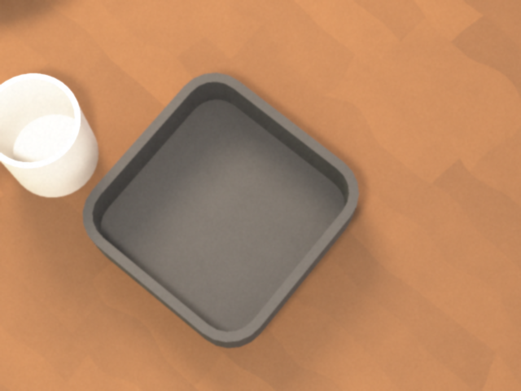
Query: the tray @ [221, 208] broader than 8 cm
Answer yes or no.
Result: yes
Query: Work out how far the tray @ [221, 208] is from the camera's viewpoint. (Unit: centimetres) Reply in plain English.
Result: The camera is separated from the tray @ [221, 208] by 79.0 cm.
